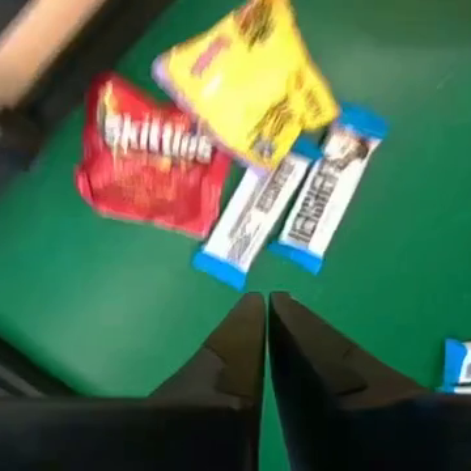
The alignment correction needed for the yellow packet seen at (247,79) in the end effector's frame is 0.2 centimeters left and 5.8 centimeters up.
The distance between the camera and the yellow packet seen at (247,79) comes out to 20.5 centimeters.
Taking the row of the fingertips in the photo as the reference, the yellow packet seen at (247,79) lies above it.
